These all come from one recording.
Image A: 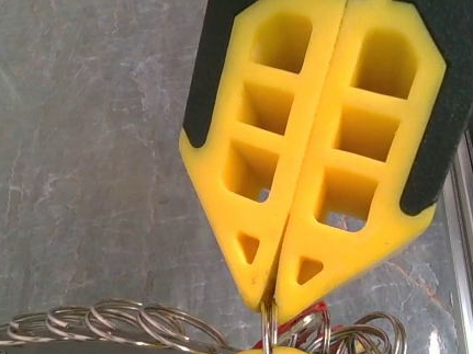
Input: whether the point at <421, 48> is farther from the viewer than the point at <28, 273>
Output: no
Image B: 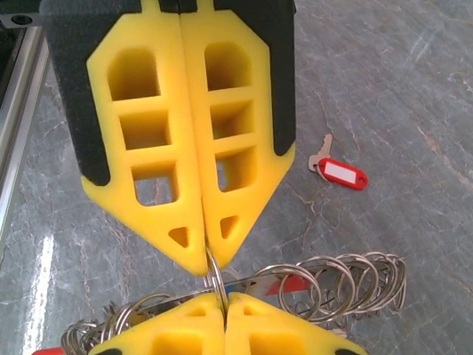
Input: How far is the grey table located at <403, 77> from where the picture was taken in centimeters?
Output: 42.4
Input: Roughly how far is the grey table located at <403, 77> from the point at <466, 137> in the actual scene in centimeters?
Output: 10.2
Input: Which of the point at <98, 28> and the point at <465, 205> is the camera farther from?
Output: point at <465, 205>
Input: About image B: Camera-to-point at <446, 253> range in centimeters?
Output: 29.3
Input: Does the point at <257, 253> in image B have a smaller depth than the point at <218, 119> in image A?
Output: no
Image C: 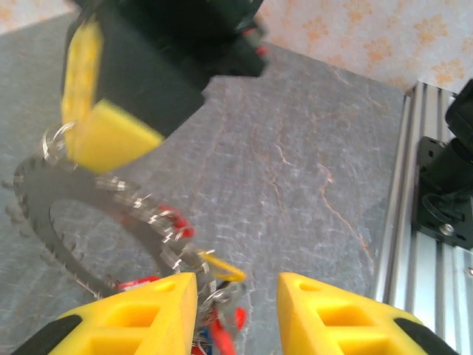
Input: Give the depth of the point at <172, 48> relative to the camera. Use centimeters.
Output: 13.3
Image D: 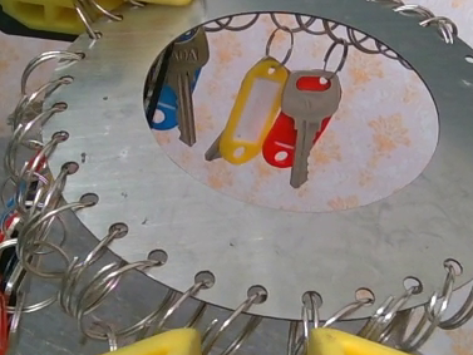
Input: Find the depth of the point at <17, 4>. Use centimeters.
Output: 16.7
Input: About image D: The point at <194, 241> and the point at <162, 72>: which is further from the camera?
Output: point at <162, 72>
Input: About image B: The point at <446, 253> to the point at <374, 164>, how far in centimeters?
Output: 9.8
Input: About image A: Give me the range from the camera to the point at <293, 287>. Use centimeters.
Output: 8.2
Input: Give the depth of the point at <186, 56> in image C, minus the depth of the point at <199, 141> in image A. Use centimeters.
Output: 5.4
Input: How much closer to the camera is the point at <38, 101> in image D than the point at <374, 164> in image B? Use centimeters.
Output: 20.1
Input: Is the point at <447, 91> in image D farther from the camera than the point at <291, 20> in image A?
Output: yes
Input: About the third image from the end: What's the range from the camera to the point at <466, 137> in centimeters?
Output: 37.8
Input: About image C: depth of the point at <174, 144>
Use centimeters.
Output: 39.3
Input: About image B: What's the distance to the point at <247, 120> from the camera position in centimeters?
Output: 8.4
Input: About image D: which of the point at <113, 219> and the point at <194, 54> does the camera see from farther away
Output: point at <194, 54>
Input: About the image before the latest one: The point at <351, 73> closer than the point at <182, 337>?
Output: no
